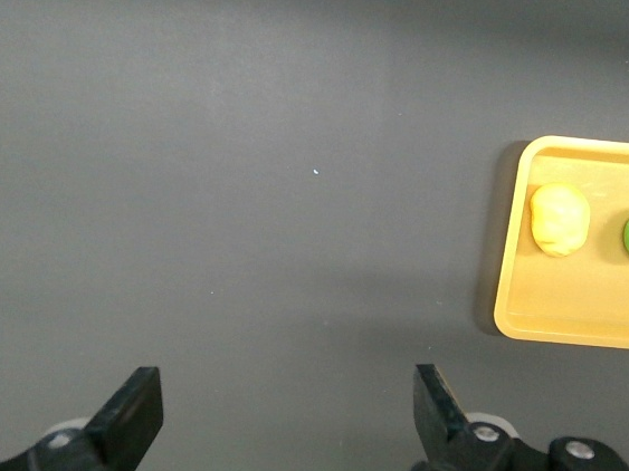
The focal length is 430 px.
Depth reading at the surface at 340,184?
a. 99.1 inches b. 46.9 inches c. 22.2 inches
c
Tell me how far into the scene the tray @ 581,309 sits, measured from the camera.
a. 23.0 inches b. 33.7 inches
a
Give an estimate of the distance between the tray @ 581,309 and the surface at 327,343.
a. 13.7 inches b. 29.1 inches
a
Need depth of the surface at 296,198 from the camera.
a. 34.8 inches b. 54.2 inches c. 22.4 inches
c
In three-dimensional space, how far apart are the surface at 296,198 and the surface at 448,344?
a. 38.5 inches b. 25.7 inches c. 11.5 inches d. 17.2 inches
c
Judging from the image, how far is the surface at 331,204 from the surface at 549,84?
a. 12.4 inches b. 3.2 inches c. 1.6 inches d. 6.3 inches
a
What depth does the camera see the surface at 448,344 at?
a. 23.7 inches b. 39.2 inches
a
